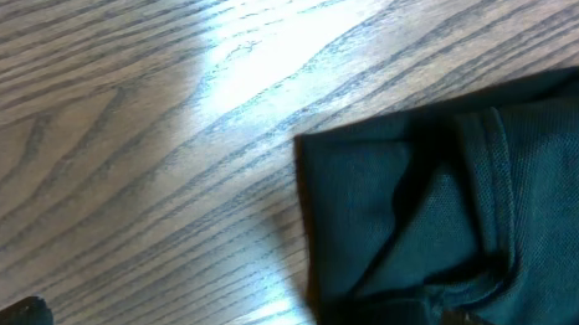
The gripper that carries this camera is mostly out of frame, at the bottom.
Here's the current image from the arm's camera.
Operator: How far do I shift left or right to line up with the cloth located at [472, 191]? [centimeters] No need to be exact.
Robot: right by 8 centimeters
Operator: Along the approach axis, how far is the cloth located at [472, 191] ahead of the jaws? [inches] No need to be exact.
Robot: 2 inches
